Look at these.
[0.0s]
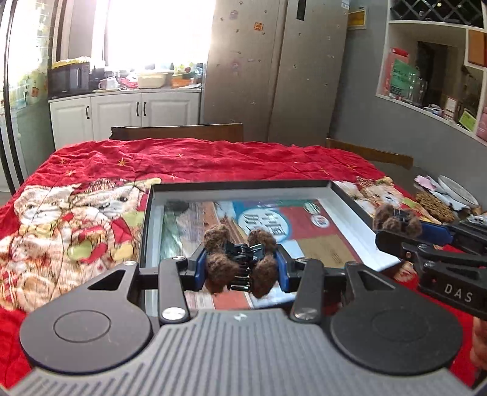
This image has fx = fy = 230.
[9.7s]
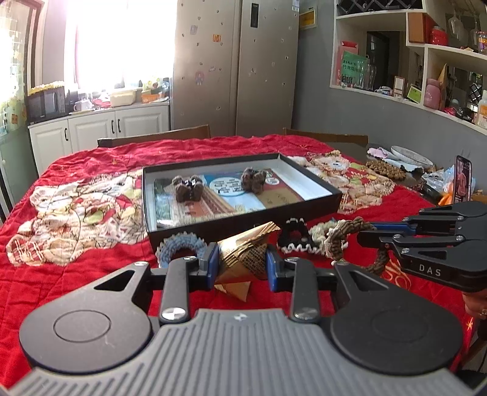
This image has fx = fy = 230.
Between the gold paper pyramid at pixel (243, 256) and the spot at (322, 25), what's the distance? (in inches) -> 68.9 inches.
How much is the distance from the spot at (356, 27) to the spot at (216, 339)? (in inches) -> 69.8 inches.
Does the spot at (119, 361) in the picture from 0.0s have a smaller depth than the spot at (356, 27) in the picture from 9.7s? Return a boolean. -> True
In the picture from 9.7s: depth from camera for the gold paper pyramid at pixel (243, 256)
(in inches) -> 5.3 inches.
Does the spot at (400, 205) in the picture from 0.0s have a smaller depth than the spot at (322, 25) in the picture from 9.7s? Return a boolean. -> True
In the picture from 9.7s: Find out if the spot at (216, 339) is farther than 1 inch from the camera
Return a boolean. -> True
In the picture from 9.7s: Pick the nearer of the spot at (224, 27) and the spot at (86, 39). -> The spot at (224, 27).
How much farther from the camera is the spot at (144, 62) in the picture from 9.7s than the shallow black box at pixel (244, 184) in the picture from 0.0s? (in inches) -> 56.8 inches.
